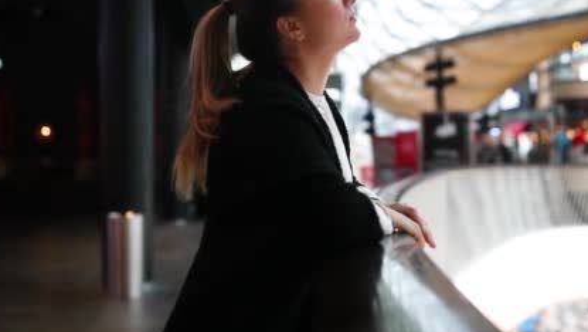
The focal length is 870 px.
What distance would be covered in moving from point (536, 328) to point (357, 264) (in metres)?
42.5

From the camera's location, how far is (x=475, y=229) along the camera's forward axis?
20848 millimetres

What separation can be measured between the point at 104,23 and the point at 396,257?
42.5 feet

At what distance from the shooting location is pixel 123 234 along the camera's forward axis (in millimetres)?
13360

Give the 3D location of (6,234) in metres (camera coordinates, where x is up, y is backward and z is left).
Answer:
(-1.72, -22.36, 7.19)

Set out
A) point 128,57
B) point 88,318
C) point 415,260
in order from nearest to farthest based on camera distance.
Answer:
1. point 415,260
2. point 88,318
3. point 128,57

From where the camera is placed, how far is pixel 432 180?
14.4 metres

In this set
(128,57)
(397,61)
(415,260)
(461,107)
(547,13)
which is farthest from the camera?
(461,107)

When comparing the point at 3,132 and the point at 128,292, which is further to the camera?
the point at 3,132

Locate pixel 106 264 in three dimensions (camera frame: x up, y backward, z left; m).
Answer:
(-1.47, -13.21, 2.78)

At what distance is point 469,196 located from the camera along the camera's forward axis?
66.9 feet

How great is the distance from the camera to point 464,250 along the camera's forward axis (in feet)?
62.9

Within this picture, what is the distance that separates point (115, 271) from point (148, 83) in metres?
3.36

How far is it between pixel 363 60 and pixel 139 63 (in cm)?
5400

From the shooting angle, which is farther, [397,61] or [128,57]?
[397,61]

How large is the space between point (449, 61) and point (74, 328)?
929 inches

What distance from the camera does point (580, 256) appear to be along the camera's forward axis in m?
30.6

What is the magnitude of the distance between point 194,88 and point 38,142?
3686cm

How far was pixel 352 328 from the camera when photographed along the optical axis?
1561 mm

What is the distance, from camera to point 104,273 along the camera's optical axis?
519 inches

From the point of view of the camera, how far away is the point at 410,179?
10.7 meters

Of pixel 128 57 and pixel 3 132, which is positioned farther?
pixel 3 132

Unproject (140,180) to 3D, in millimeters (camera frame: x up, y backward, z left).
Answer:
(-243, -14464, 2495)
